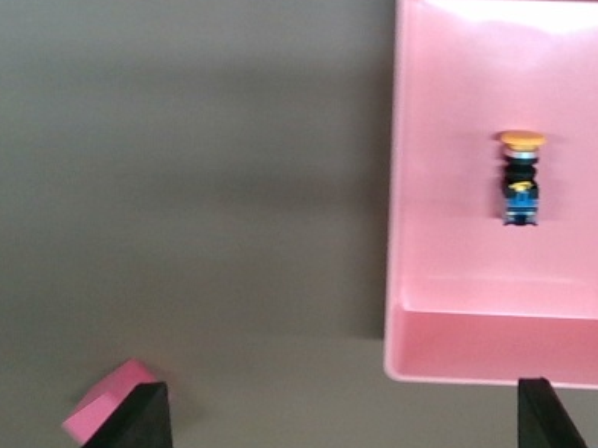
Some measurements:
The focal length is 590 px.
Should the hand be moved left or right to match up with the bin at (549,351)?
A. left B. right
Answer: B. right
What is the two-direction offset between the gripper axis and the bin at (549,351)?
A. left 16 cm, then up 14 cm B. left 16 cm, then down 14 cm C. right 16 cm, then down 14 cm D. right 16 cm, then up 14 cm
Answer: C. right 16 cm, then down 14 cm
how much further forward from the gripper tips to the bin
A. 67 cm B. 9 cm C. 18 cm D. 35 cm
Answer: D. 35 cm
